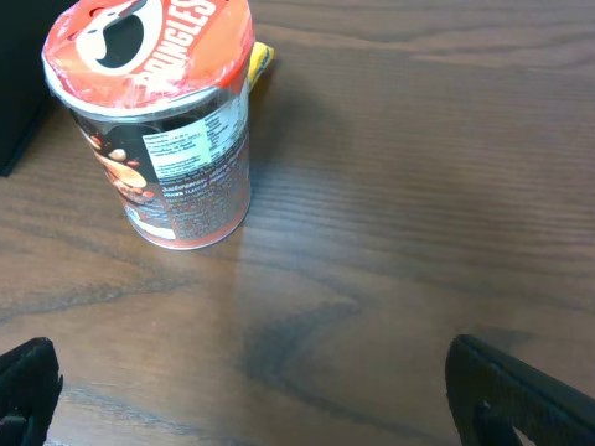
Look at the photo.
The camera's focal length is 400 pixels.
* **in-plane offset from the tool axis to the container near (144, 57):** Left 31mm, then up 66mm.
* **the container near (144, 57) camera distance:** 122mm.
